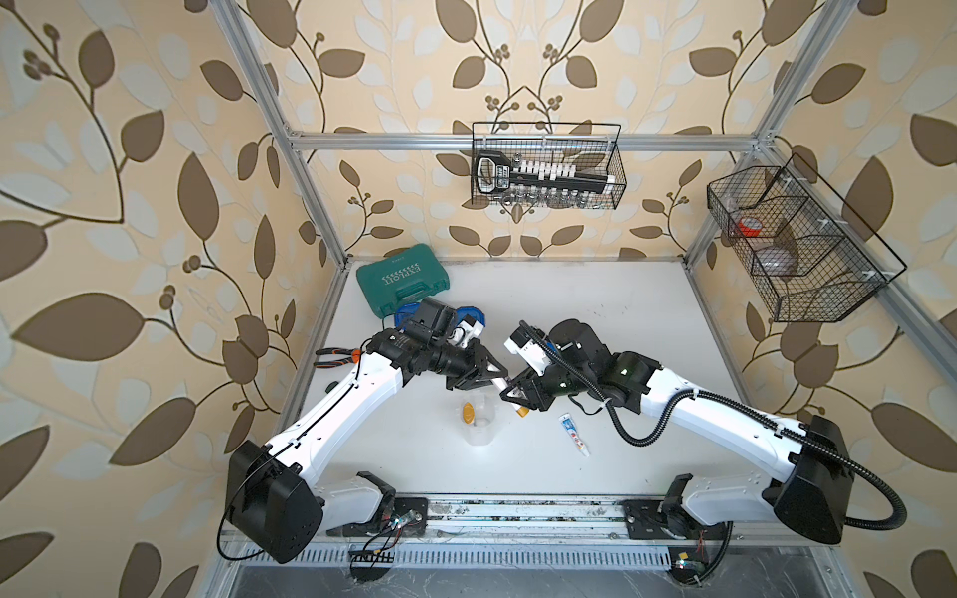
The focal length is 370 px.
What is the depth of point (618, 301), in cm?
112.9
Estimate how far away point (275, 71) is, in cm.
84.2
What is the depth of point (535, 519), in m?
0.765
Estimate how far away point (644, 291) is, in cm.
116.8
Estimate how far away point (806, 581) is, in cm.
69.5
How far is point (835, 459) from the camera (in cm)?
39.8
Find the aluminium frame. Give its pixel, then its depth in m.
(297, 147), 0.955 m
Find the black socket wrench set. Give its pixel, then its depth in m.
(514, 176), 0.864 m
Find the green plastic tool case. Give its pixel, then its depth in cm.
(384, 285), 110.9 cm
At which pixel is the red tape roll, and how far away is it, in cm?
(749, 226), 82.6 cm
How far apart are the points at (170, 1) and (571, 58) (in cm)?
76.8
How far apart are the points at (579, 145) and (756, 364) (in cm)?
74.4
